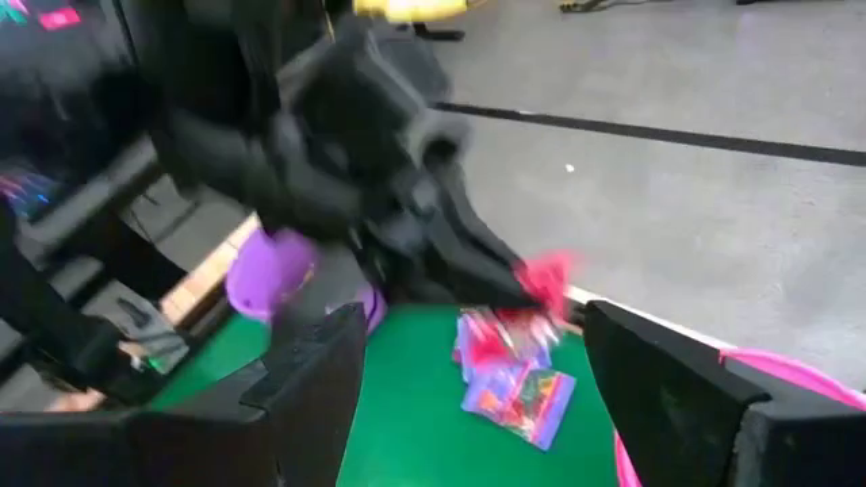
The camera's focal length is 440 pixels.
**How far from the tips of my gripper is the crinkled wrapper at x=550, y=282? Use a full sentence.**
The distance separating the crinkled wrapper at x=550, y=282 from the fingertips is 4.7 inches.

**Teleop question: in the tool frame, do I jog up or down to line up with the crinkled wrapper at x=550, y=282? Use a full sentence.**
To aim directly at the crinkled wrapper at x=550, y=282, the end effector must shift, in its own frame, down.

